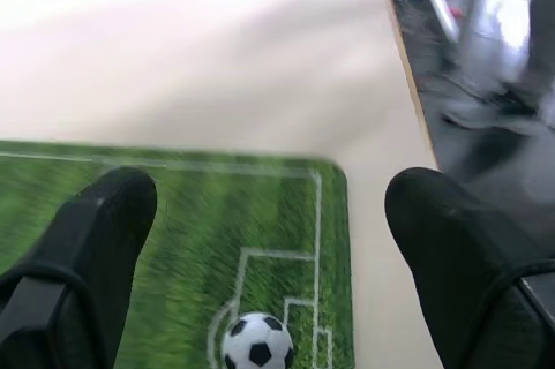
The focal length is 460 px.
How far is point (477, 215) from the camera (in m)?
0.075
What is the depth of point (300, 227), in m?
0.199
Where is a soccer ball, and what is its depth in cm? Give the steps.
Position in the image: (256, 343)
Endpoints: (222, 351), (293, 351)
Size in the image = 293 − 222 = 71 px
Actual size ≈ 2.3 cm
Depth = focal length × actual size ÷ size in the image = 460 × 2.3 ÷ 71 = 14.9 cm
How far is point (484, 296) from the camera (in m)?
0.067
